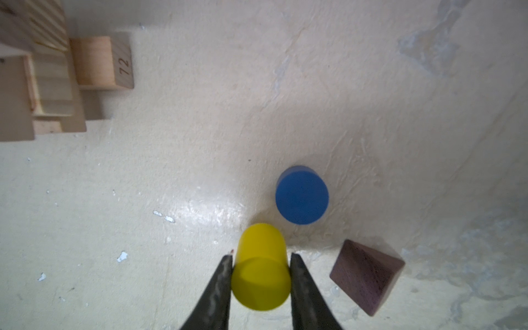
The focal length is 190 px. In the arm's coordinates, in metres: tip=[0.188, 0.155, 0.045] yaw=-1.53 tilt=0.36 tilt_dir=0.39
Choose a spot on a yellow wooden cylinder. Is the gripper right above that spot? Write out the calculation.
Yellow wooden cylinder: pixel (261, 274)
Going straight down, the gripper lands at: (259, 268)
Offset right in the picture ~ 0.002 m
Offset up in the picture ~ 0.002 m
Picture right, in the arm's axes = (cos(yaw), sin(yaw)) = (cos(-1.53), sin(-1.53)) = (0.041, -0.999)
Picture up, in the arm's axes = (-sin(yaw), cos(yaw)) = (0.999, 0.041)
Move = offset right * picture right + offset up * picture up = 0.002 * (0.041, -0.999) + 0.002 * (0.999, 0.041) = (0.002, -0.002) m
Goal = tip + move = (0.188, 0.155) + (0.002, -0.002) = (0.190, 0.153) m
Length of the move = sqrt(0.002**2 + (-0.002)**2) = 0.003 m
Lined up (within 0.02 m)? 0.003 < 0.02, so yes
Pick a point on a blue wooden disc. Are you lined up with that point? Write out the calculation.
Blue wooden disc: pixel (302, 196)
Going straight down, the gripper lands at: (259, 268)
Offset right in the picture ~ 0.022 m
Offset up in the picture ~ 0.030 m
Picture right, in the arm's axes = (cos(yaw), sin(yaw)) = (cos(-1.53), sin(-1.53)) = (0.041, -0.999)
Picture up, in the arm's axes = (-sin(yaw), cos(yaw)) = (0.999, 0.041)
Move = offset right * picture right + offset up * picture up = 0.022 * (0.041, -0.999) + 0.030 * (0.999, 0.041) = (0.031, -0.021) m
Goal = tip + move = (0.188, 0.155) + (0.031, -0.021) = (0.219, 0.134) m
Length of the move = sqrt(0.031**2 + (-0.021)**2) = 0.037 m
Lined up (within 0.02 m)? 0.037 >= 0.02, so no
